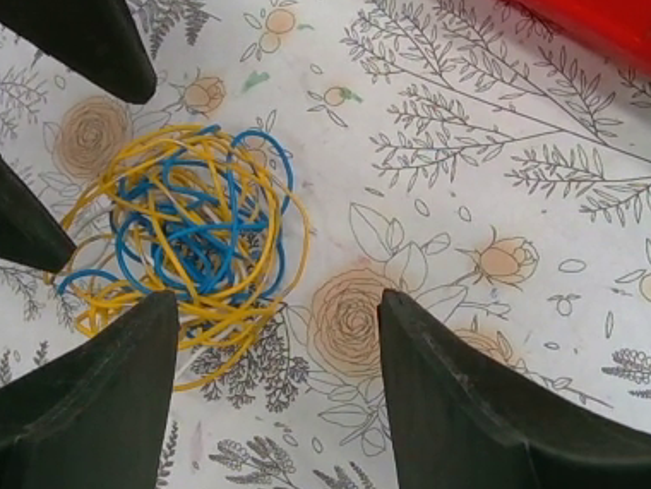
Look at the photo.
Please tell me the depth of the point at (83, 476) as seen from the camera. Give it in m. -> 0.081
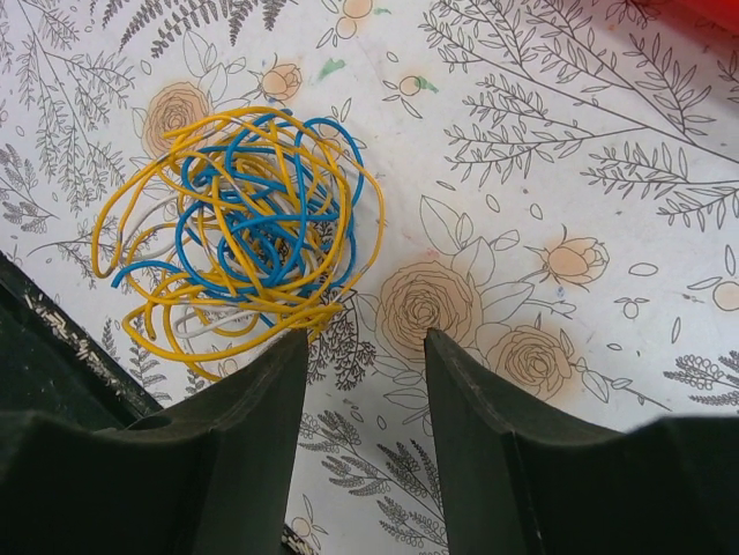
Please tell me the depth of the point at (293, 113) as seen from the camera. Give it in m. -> 0.193
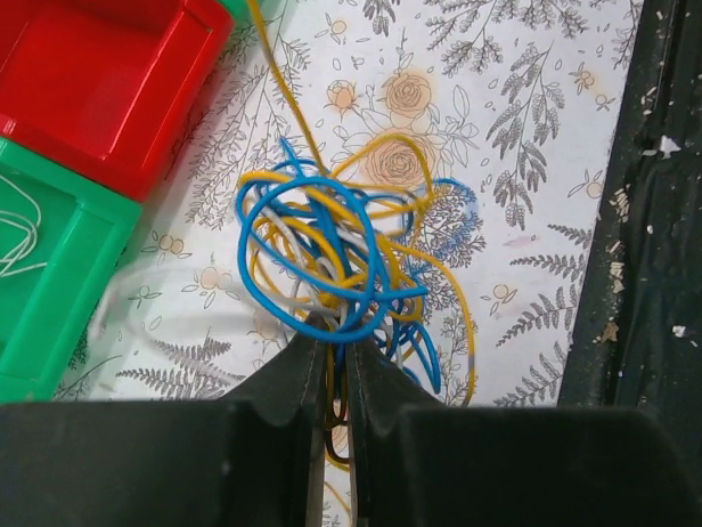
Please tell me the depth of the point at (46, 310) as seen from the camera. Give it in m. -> 0.222
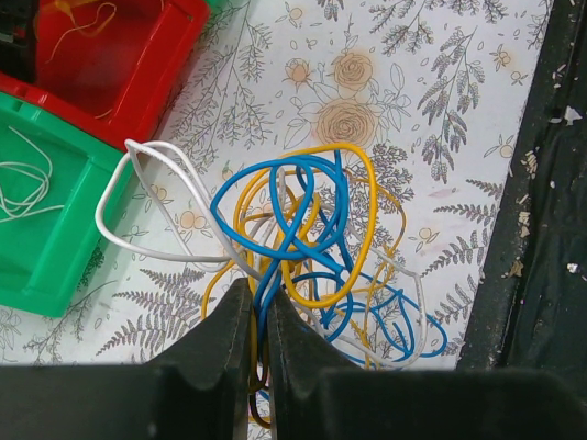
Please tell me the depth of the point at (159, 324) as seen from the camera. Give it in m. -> 0.293
